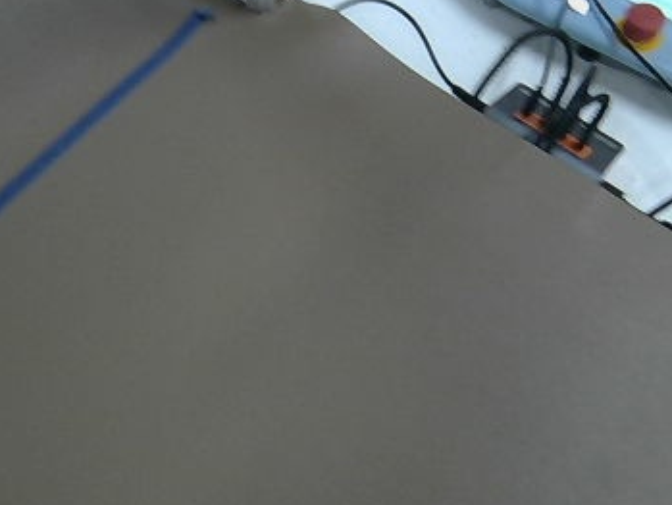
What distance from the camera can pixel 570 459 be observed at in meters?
0.450

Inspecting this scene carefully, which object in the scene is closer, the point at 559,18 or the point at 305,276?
the point at 305,276

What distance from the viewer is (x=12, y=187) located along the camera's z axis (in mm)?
501

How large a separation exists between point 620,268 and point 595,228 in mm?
28

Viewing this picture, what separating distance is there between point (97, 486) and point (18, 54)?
276 mm

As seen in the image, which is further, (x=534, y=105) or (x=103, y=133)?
(x=534, y=105)

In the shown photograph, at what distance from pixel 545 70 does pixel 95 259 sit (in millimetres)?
355

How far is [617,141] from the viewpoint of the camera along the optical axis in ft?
2.138

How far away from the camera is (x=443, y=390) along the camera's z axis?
18.21 inches

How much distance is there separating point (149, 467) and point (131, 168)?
0.176m

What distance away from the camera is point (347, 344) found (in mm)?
471

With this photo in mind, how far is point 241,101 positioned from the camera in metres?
0.541

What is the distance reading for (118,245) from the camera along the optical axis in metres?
0.489

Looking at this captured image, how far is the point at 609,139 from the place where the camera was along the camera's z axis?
65.1 centimetres

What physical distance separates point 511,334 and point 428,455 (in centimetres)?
8.3

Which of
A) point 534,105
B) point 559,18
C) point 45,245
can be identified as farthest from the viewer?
point 559,18

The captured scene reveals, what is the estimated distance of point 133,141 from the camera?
0.522 m

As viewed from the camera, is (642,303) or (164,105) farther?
(164,105)

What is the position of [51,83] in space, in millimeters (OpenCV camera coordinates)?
(-173, -102, 537)

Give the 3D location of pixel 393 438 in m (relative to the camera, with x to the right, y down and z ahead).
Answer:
(0.029, 0.094, 0.448)

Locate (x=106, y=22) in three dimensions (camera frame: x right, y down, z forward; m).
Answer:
(-0.145, -0.146, 0.563)

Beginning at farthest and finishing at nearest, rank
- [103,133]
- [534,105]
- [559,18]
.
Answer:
1. [559,18]
2. [534,105]
3. [103,133]

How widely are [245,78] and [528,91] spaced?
23.6cm
